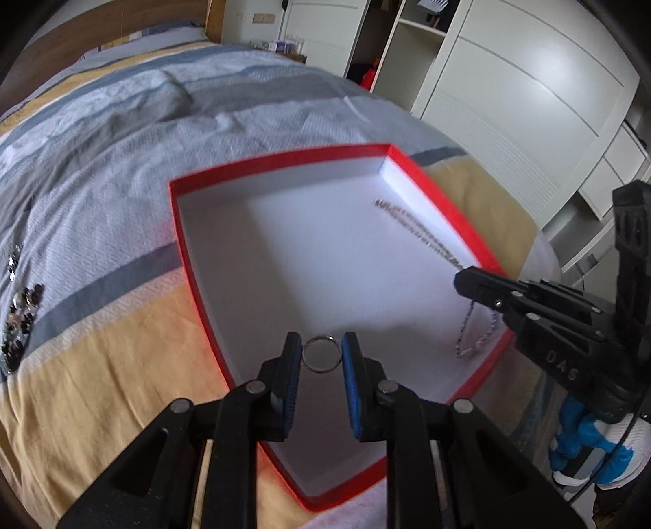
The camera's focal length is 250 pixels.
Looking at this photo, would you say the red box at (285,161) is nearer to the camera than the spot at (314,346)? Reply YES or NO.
NO
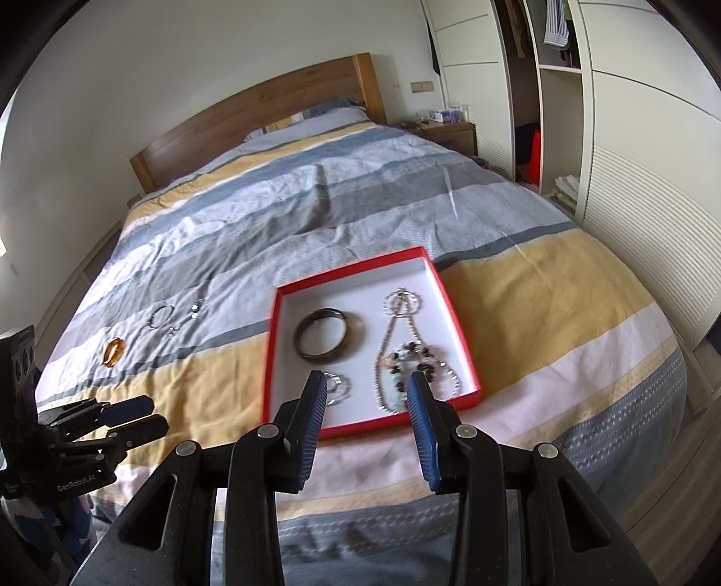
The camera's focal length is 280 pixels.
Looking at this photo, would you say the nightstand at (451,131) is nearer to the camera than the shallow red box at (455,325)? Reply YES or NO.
NO
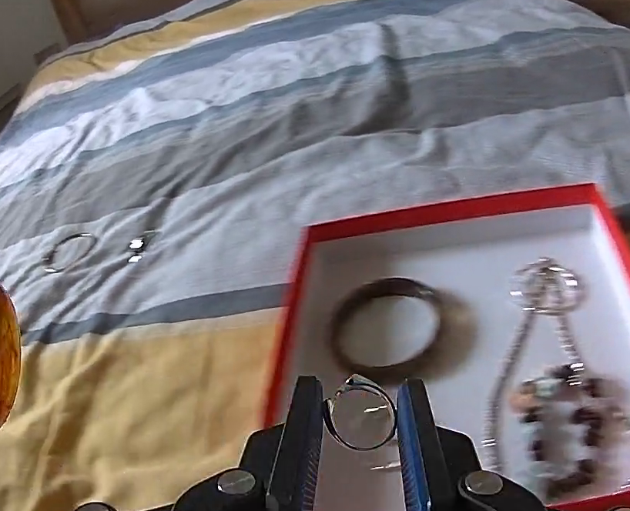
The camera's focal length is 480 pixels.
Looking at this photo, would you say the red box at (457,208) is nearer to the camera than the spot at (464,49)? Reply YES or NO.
YES
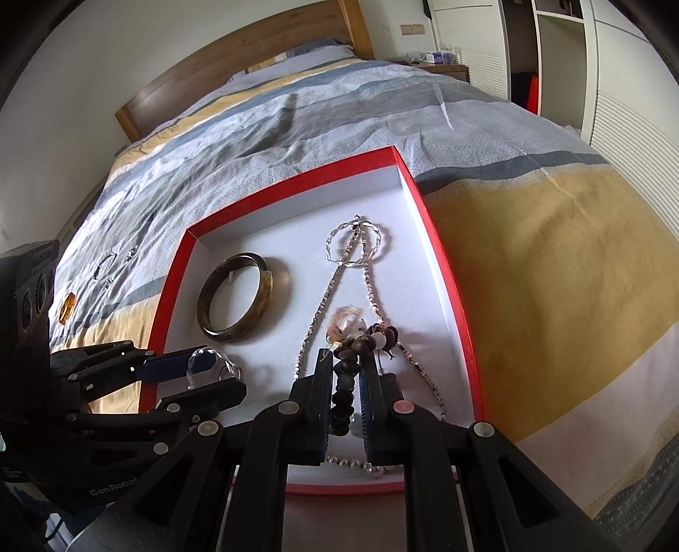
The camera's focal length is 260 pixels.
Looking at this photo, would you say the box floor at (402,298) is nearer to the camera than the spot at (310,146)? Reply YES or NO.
YES
